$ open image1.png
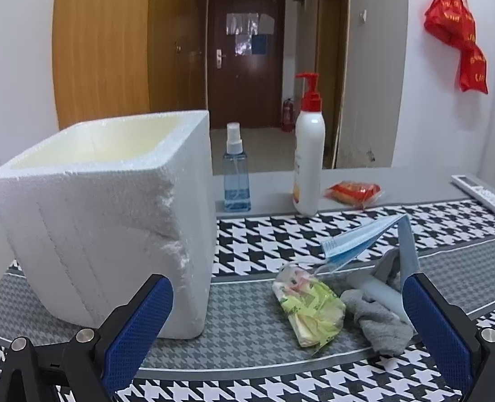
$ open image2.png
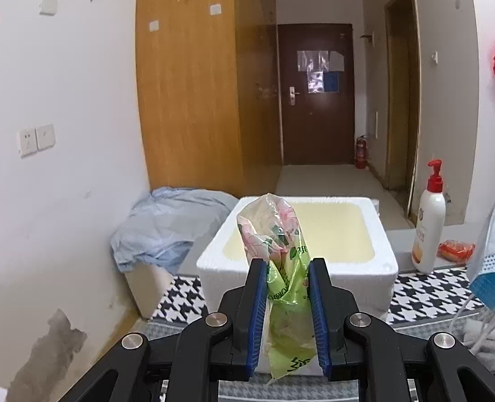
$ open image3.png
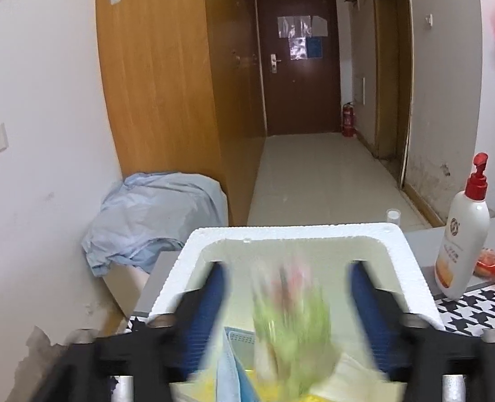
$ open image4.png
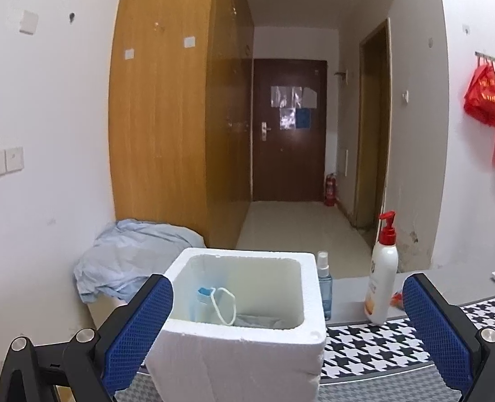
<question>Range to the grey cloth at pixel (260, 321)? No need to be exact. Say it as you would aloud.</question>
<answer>thirty-six centimetres</answer>
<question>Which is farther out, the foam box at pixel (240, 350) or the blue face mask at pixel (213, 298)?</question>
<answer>the blue face mask</answer>
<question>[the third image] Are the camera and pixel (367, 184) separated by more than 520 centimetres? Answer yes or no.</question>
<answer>no</answer>
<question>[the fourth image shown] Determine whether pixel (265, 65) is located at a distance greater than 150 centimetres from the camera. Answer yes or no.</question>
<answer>yes</answer>
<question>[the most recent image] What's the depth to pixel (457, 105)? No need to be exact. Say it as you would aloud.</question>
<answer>one hundred nine centimetres</answer>
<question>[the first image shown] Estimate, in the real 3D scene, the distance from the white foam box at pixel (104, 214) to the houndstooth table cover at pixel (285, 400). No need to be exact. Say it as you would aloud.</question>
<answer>eighteen centimetres</answer>
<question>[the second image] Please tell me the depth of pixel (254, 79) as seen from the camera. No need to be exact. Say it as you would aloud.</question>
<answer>one hundred eighty-three centimetres</answer>
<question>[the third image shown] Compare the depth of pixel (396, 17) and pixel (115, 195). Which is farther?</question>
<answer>pixel (396, 17)</answer>
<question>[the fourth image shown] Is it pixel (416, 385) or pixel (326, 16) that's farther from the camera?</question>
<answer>pixel (326, 16)</answer>
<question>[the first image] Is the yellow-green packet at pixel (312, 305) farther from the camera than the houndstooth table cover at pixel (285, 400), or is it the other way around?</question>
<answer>the yellow-green packet</answer>
